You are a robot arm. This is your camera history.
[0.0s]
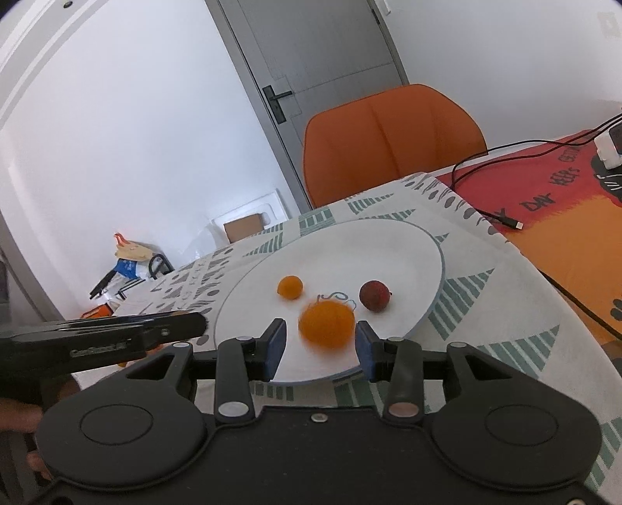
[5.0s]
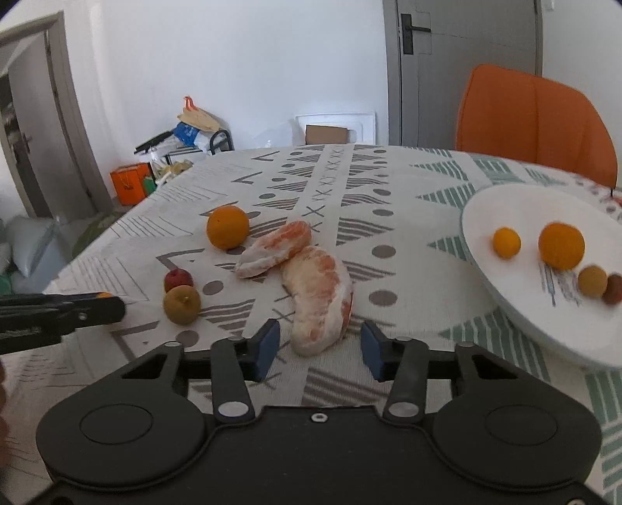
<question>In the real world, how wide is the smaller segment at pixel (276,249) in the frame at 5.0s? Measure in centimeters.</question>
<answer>2.4 cm.</answer>
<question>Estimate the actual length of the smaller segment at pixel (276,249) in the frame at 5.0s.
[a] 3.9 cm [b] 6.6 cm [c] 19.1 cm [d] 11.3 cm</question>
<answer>[b] 6.6 cm</answer>
